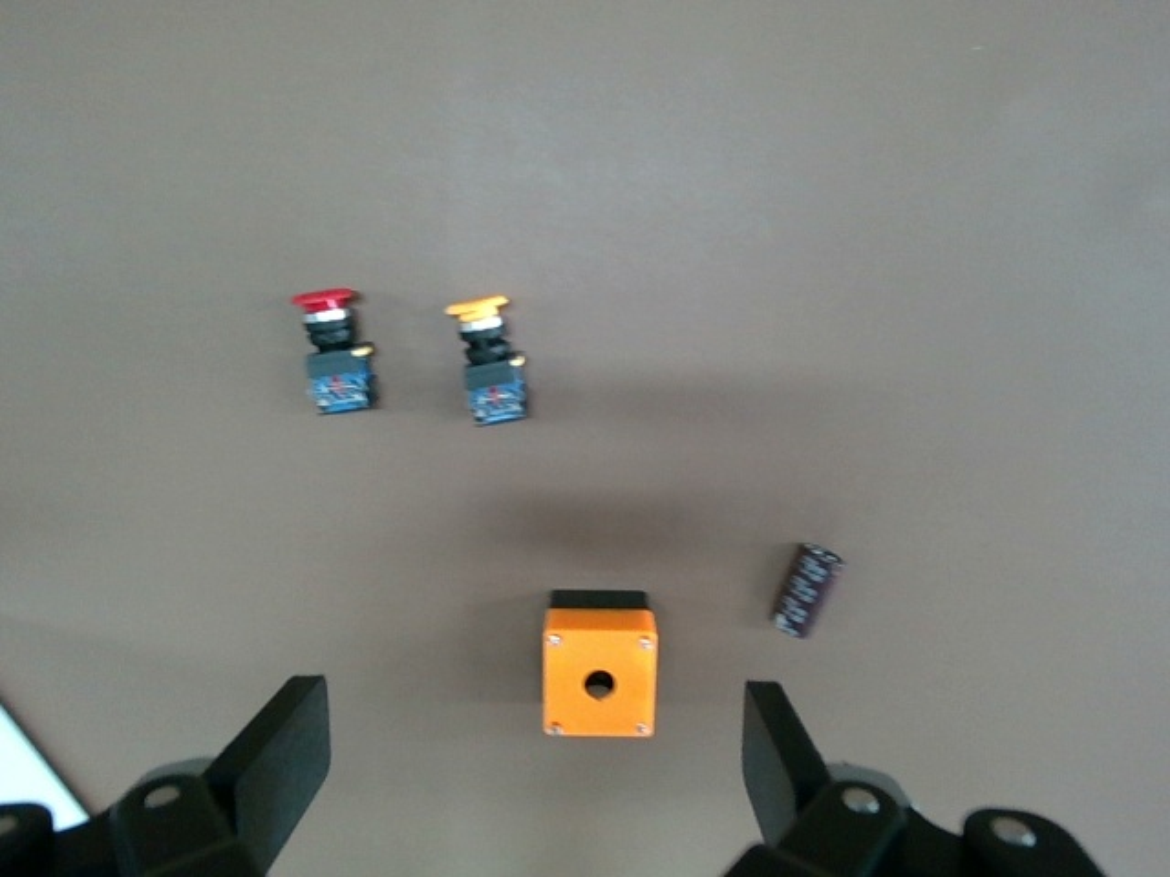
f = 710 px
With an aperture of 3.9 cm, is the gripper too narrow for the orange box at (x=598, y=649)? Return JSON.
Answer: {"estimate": true}
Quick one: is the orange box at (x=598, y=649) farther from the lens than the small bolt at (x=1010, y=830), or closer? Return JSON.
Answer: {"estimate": "farther"}
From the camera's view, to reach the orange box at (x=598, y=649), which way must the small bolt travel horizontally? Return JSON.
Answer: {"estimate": "left"}
